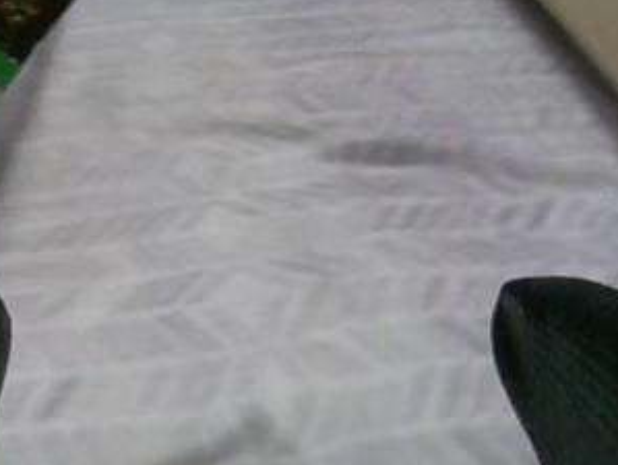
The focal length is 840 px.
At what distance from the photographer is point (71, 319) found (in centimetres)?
45.1

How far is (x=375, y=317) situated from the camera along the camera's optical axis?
1.501 feet

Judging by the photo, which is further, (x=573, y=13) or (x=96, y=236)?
(x=573, y=13)

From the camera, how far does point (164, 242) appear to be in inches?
19.88

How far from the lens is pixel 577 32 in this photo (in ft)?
2.063

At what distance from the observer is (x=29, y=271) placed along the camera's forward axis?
48.4 cm

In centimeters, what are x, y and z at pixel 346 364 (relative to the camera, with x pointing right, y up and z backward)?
(1.8, -6.7, -43.0)

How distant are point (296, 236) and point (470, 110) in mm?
192

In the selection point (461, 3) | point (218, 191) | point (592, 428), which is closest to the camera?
point (592, 428)

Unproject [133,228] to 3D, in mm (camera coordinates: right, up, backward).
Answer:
(-110, 2, -517)

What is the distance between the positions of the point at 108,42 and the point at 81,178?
0.207 metres

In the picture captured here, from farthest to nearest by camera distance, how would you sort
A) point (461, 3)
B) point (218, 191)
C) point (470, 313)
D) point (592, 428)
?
point (461, 3) → point (218, 191) → point (470, 313) → point (592, 428)

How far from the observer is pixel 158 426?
0.397m

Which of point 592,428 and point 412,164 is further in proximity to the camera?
point 412,164

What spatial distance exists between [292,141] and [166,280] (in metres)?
0.165

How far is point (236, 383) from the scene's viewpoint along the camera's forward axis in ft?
1.372

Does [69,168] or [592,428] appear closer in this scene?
[592,428]

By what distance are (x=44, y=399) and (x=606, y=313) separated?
36.7 centimetres

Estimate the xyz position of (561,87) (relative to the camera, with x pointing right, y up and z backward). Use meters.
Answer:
(0.185, 0.107, -0.655)

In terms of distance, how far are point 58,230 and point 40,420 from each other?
153 millimetres

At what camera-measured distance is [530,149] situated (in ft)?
1.929

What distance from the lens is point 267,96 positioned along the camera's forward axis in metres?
0.645

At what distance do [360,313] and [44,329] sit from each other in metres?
0.172
